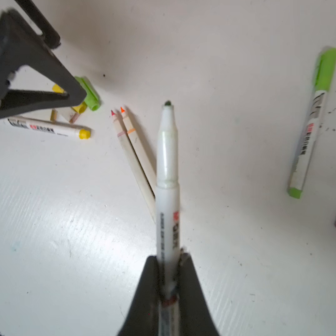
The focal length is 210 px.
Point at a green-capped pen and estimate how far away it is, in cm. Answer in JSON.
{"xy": [310, 124], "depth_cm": 20.0}
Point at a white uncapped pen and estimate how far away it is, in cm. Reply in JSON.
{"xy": [166, 165], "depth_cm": 7.8}
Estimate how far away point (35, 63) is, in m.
0.129
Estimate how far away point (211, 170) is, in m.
0.216
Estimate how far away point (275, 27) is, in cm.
22.5
